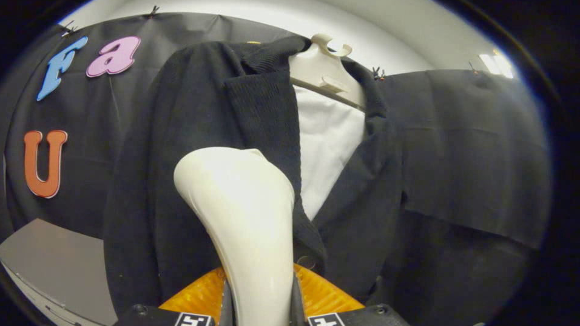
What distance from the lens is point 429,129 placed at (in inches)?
25.13

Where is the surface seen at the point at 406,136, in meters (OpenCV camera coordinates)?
(0.491, -0.149, 0.730)

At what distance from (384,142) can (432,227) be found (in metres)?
0.609

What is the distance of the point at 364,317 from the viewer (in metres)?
0.055

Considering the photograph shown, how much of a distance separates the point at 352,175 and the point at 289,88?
0.409 ft

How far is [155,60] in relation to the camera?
0.433 meters

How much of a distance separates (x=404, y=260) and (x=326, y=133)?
0.795m

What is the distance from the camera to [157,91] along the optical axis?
0.155m

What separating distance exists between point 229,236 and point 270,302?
0.050m

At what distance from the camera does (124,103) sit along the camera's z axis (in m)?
0.400

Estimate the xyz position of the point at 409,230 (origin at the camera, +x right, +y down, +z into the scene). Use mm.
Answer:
(502, 288, 667)

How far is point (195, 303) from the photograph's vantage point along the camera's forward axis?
67mm

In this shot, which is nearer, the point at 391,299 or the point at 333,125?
the point at 333,125

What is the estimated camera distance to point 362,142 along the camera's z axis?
0.771ft

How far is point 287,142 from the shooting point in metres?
0.170

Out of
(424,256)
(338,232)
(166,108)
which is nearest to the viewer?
(166,108)

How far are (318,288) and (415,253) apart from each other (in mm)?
798

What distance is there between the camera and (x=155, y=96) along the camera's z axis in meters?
0.153

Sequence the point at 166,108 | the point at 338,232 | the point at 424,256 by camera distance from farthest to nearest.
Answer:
the point at 424,256, the point at 338,232, the point at 166,108

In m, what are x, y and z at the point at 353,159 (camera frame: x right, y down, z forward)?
(0.074, -0.007, 0.224)

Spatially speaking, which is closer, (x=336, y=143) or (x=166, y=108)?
(x=166, y=108)

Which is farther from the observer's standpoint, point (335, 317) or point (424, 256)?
point (424, 256)

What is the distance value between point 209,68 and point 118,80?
0.510 meters
